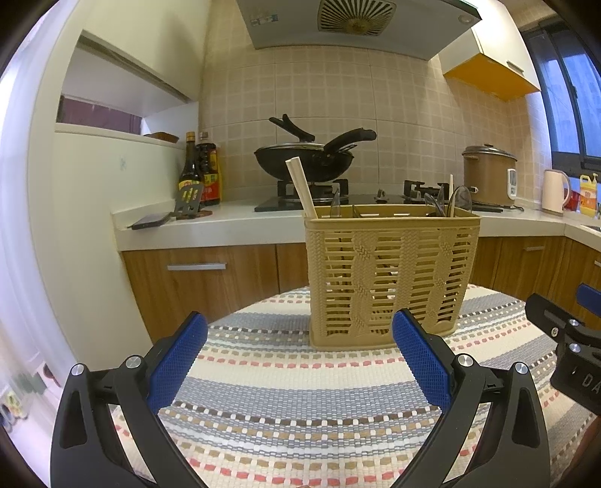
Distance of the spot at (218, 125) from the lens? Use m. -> approximately 0.888 m
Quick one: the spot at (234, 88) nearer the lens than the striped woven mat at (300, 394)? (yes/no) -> no
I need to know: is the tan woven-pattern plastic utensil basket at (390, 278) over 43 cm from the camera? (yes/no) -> no
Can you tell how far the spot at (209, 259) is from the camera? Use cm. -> approximately 45.1 cm
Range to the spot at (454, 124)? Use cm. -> approximately 85.8 cm
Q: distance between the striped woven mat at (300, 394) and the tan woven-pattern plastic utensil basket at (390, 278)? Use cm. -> approximately 13.6 cm
